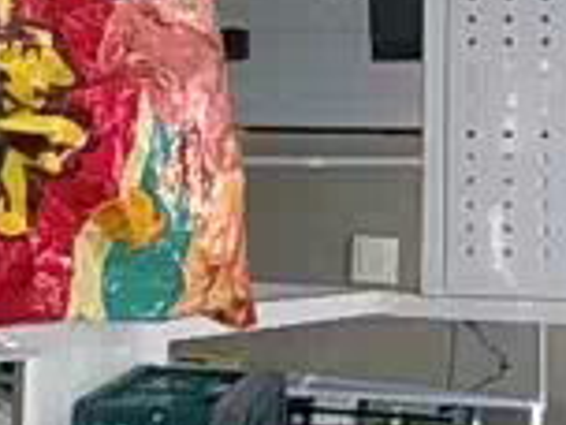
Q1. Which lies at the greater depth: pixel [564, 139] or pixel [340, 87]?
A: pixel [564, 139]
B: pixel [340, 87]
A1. B

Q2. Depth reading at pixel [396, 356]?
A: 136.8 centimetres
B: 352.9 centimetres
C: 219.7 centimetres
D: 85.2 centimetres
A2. C

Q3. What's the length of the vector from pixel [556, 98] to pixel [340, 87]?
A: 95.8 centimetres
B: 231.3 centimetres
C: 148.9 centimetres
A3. C

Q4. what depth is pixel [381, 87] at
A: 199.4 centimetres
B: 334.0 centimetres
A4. A

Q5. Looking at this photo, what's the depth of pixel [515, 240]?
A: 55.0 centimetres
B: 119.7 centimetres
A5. A

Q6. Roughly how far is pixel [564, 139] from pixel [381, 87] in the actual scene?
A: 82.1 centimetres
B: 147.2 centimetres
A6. B

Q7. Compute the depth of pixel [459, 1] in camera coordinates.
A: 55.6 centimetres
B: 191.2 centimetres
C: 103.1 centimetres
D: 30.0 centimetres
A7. A

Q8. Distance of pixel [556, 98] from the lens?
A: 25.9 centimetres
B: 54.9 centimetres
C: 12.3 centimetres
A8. B

